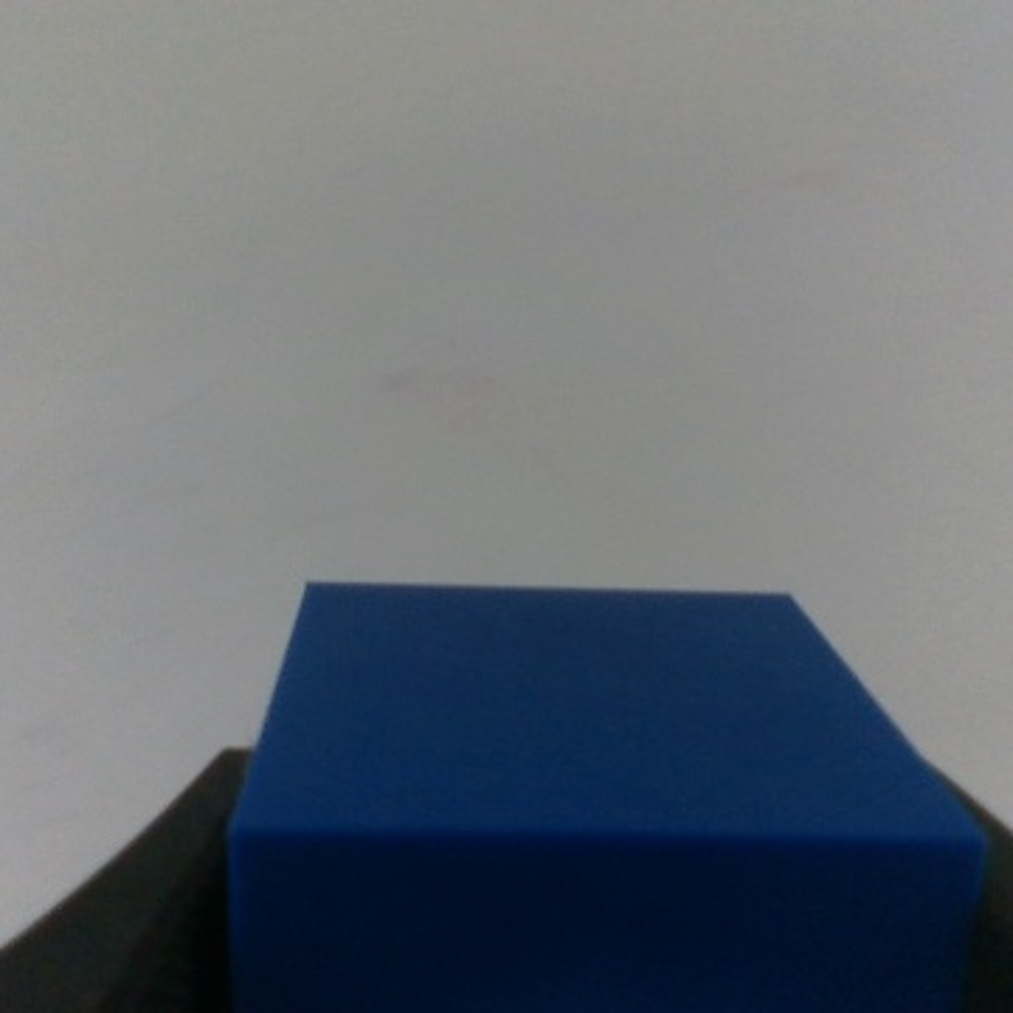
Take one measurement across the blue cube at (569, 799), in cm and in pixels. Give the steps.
True size ~ 5.8 cm
Endpoints: (240, 799), (955, 799)
Size in pixels = 955 - 240 = 715 px
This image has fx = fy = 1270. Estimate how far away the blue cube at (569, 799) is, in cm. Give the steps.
Depth = focal length * true size / size in pixels = 1270 * 5.8 / 715 = 10.3 cm
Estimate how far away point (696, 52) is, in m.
0.328
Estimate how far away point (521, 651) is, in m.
0.138
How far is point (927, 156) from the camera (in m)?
0.325
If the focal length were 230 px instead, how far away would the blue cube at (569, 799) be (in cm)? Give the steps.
Depth = focal length * true size / size in pixels = 230 * 5.8 / 715 = 1.9 cm
